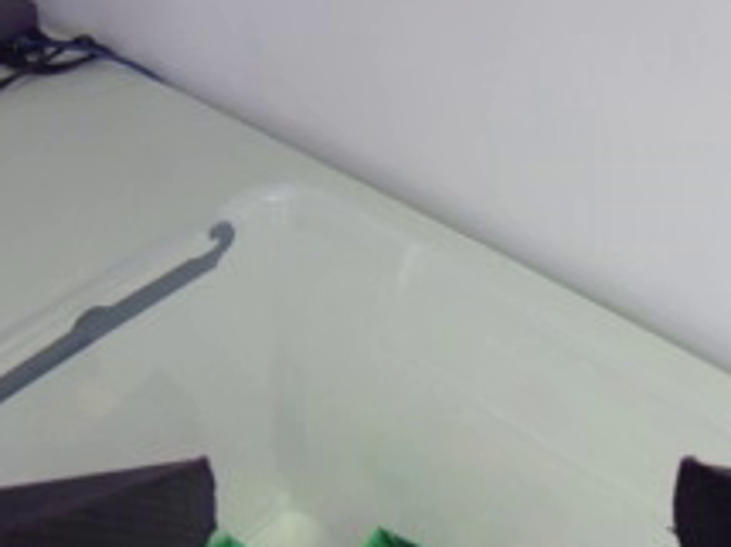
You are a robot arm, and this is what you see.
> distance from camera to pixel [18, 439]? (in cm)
about 24.3 cm
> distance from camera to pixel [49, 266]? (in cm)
about 53.3 cm
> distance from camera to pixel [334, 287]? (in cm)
about 29.7 cm
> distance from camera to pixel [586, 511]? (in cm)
about 25.9 cm
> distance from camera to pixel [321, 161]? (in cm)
about 66.5 cm
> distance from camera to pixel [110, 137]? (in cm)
about 67.9 cm
